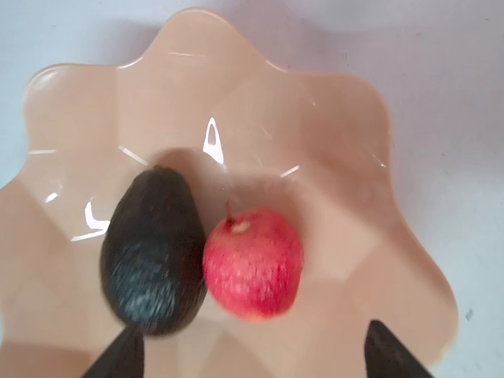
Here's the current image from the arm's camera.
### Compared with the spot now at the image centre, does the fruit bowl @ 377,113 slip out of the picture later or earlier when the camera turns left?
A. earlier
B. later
A. earlier

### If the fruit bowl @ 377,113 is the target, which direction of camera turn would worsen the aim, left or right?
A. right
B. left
B. left

